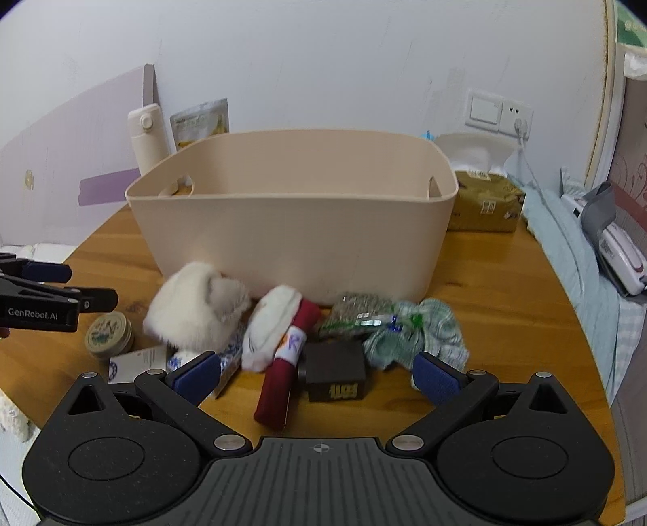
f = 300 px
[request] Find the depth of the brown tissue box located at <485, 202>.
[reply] 13.4 in.
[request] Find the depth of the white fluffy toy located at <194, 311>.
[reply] 7.5 in.
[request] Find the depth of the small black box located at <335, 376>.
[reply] 7.6 in.
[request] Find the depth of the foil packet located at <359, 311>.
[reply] 8.6 in.
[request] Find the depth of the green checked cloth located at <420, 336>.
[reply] 7.9 in.
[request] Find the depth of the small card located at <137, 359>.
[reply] 8.6 in.
